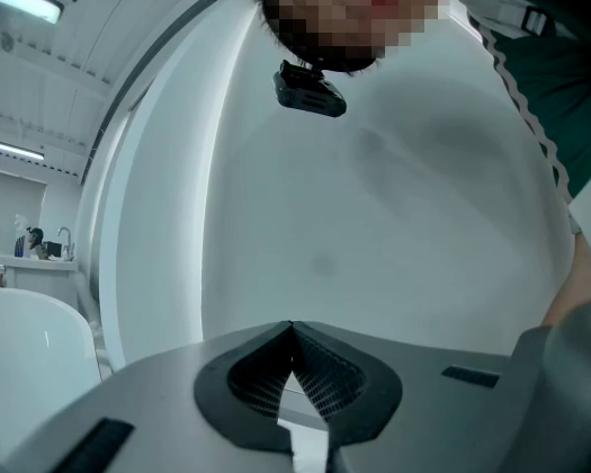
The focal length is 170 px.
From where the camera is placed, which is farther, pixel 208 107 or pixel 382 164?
pixel 208 107

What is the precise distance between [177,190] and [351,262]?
36.5 centimetres

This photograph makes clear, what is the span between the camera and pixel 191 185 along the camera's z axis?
13.42 inches

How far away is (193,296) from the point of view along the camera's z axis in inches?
12.98

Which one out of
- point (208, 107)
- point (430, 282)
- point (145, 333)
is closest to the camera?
point (430, 282)

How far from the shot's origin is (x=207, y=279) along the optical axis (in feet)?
1.114

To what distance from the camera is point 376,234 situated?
223mm

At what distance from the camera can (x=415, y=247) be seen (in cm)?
20.0

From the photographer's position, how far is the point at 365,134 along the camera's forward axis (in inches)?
9.46

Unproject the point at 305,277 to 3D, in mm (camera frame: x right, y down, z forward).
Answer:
(16, 64, 258)

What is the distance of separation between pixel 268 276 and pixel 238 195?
17.5 cm

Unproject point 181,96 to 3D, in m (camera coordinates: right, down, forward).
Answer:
(-0.270, -0.343, 0.291)

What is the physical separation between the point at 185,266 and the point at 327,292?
0.296 meters

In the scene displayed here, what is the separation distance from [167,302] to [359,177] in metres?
0.420

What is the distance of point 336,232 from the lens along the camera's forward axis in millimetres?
246

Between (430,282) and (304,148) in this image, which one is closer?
(430,282)

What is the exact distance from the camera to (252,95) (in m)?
0.358

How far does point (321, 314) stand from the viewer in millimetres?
241

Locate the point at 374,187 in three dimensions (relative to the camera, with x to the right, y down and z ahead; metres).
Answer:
(0.114, -0.071, 0.230)

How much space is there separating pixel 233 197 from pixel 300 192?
0.147m

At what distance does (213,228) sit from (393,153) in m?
0.365

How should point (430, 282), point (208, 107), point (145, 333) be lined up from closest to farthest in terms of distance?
point (430, 282) → point (145, 333) → point (208, 107)

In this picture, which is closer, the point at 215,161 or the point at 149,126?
the point at 149,126
